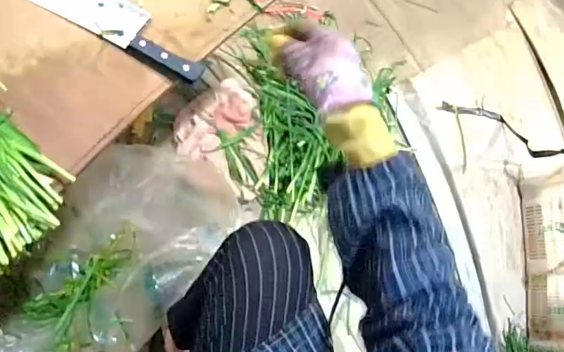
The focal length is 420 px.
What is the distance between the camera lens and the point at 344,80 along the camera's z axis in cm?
38.3

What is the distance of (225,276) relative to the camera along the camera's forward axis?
42.5 cm

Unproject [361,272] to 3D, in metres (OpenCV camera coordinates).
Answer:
(0.079, 0.089, 0.392)

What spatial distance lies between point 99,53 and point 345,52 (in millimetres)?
298

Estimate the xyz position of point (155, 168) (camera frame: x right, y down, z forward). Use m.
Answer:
(-0.211, -0.015, 0.686)

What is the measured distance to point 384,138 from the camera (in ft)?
1.24

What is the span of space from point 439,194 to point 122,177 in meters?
0.85

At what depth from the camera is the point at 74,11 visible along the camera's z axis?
481 mm

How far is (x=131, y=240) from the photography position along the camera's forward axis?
27.22 inches

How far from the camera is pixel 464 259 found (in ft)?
3.78

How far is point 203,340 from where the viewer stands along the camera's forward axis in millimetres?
419

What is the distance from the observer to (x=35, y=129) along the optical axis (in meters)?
0.43

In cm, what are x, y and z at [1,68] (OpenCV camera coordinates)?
(-34.6, -15.7, 44.3)

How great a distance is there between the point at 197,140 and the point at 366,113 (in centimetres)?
55.1

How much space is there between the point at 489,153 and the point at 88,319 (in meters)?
1.31

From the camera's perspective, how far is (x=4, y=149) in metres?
0.38
